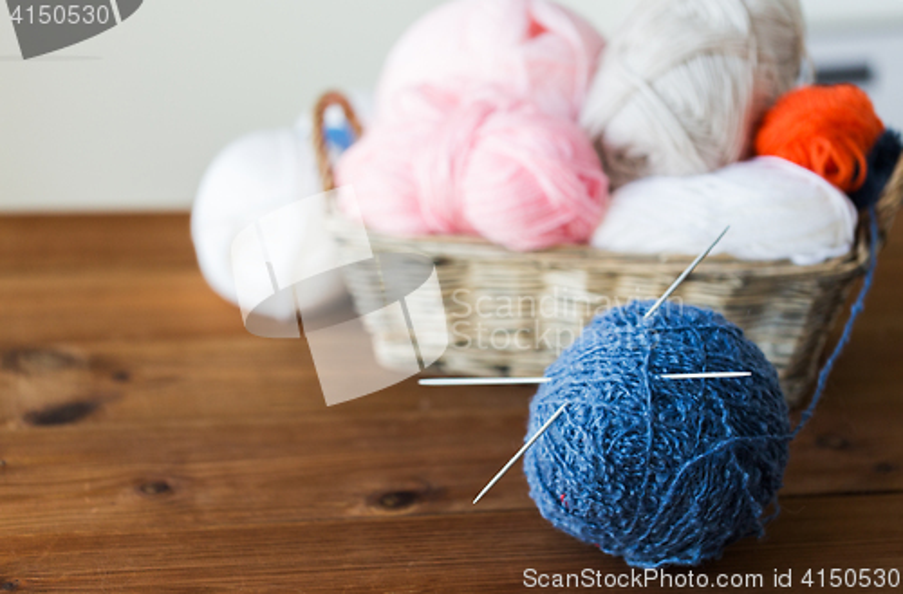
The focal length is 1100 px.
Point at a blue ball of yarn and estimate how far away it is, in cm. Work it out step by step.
Pixel: (660, 437)
Edge pixels: (575, 535), (743, 334)
Size in the image = √((743 − 575)² + (535 − 334)²) = 262 px
Physical size ≈ 14.9 cm
Distance = focal length × physical size / size in the image = 1100 × 14.9 / 262 = 62.6 cm
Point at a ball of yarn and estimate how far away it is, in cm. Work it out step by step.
Pixel: (477, 170)
Edge pixels: (340, 159), (604, 185)
Size in the image = √((604 − 340)² + (185 − 159)²) = 265 px
Physical size ≈ 18.8 cm
Distance = focal length × physical size / size in the image = 1100 × 18.8 / 265 = 78.0 cm
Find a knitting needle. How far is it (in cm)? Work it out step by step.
Pixel: (551, 380)
Edge pixels: (421, 383), (750, 372)
Size in the image = √((750 − 421)² + (383 − 372)²) = 329 px
Physical size ≈ 20.0 cm
Distance = focal length × physical size / size in the image = 1100 × 20.0 / 329 = 66.9 cm
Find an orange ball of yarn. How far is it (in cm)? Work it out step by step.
Pixel: (824, 132)
Edge pixels: (763, 121), (875, 141)
Size in the image = √((875 − 763)² + (141 − 121)²) = 114 px
Physical size ≈ 8.0 cm
Distance = focal length × physical size / size in the image = 1100 × 8.0 / 114 = 77.2 cm
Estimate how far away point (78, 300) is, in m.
0.99
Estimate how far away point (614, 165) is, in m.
0.83
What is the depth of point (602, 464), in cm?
61.9
